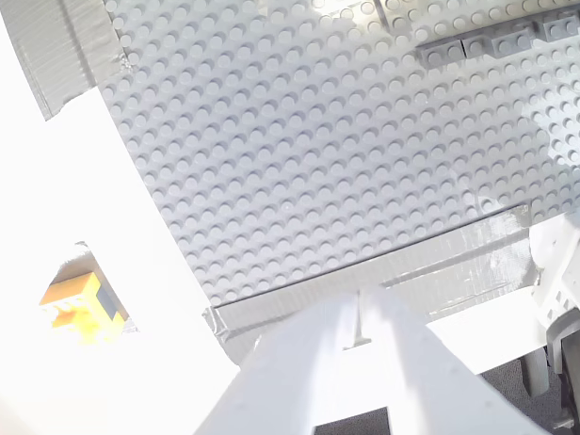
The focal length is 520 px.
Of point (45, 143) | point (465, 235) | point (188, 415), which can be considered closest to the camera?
point (45, 143)

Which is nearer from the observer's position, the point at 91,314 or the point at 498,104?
the point at 498,104

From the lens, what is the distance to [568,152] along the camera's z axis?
0.199 m

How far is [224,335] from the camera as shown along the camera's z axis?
0.800 ft

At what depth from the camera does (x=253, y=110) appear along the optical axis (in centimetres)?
19.2

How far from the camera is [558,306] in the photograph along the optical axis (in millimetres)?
223

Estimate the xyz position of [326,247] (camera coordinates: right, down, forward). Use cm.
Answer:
(1.5, 1.3, 22.0)

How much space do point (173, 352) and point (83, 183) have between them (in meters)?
0.099

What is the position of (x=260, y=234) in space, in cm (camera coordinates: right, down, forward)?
(-1.2, 0.7, 21.7)

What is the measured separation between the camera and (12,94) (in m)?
0.186

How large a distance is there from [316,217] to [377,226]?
26mm

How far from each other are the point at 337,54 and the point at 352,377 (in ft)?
0.535

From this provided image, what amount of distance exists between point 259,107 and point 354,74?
0.038 meters

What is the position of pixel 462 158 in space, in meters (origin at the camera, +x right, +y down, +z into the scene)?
(0.071, -0.024, 0.201)

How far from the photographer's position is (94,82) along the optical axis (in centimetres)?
18.5

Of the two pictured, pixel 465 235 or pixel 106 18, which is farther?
pixel 465 235

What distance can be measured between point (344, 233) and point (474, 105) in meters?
0.076

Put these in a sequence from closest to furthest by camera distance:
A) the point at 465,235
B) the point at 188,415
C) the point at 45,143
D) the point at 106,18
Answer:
the point at 106,18 < the point at 45,143 < the point at 465,235 < the point at 188,415

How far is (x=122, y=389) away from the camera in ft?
0.868

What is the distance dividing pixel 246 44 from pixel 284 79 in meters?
0.020

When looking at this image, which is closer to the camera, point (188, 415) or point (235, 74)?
point (235, 74)

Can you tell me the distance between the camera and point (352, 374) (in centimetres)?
25.6

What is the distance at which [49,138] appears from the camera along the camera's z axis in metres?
0.196
